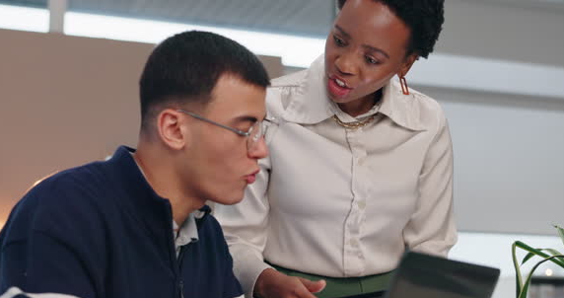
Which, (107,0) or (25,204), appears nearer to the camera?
(25,204)

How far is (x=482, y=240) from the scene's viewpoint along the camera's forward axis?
5.02 m

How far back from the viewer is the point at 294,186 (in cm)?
178

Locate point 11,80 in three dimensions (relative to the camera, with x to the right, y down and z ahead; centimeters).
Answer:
(-116, -29, 402)

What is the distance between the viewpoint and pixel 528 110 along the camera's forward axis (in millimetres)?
5185

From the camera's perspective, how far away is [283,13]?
4.92 meters

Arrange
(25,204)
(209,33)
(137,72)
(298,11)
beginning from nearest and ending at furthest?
(25,204) < (209,33) < (137,72) < (298,11)

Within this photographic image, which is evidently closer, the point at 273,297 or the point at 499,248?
the point at 273,297

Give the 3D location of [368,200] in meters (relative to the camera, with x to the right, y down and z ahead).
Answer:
(0.17, 0.10, 1.80)

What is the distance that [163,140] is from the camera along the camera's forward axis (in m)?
1.34

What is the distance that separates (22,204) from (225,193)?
30 cm

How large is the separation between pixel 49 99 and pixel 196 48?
2.82 m

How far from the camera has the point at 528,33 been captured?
17.4ft

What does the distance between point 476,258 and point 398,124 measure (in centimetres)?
327

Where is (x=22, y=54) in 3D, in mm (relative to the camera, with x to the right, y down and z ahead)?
(-1126, -408, 4068)

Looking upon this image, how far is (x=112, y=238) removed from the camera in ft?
3.95

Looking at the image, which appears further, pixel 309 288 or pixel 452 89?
pixel 452 89

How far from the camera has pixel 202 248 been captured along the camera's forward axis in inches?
58.0

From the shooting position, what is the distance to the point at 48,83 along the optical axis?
4080mm

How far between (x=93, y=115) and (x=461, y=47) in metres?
2.12

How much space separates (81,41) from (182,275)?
2.98m

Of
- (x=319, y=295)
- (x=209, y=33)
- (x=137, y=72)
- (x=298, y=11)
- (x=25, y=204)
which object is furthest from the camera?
(x=298, y=11)

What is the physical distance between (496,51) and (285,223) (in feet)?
12.1
